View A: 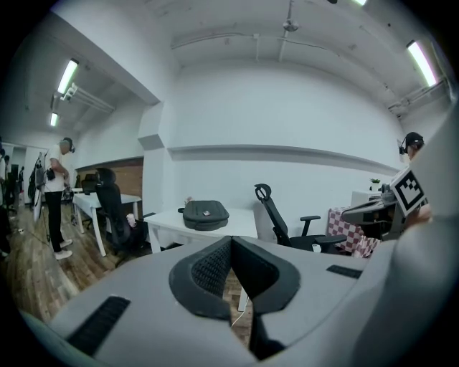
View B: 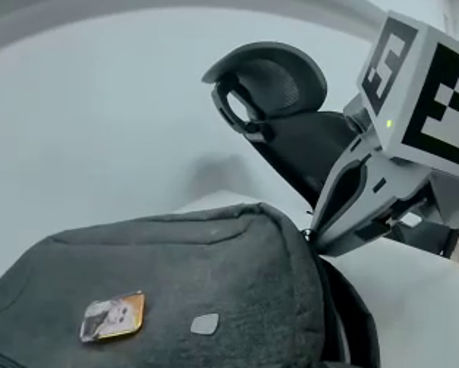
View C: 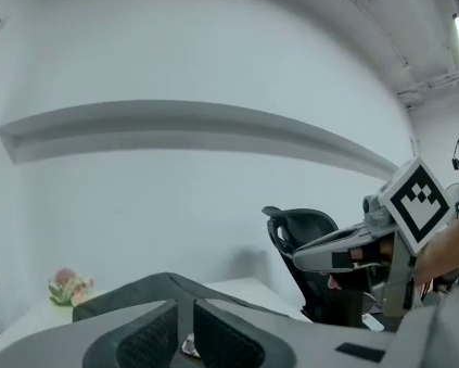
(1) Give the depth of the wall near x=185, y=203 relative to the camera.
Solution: 0.73 m
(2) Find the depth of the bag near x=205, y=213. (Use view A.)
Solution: 0.80 m
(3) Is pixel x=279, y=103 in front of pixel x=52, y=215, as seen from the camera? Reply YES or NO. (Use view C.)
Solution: NO
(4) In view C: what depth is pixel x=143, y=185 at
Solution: 0.66 m
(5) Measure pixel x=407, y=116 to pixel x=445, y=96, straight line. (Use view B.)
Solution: 0.02 m
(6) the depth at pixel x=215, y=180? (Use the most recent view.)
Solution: 0.81 m
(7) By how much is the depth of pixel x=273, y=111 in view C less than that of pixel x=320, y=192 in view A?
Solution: 0.37 m
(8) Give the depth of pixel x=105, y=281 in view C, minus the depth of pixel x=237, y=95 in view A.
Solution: -0.66 m
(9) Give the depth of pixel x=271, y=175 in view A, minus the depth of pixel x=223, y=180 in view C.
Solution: 0.46 m
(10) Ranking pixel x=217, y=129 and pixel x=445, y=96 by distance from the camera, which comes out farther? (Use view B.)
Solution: pixel x=217, y=129
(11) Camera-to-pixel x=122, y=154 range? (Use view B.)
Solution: 0.66 m
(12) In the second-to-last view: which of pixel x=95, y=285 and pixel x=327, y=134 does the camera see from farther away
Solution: pixel x=327, y=134
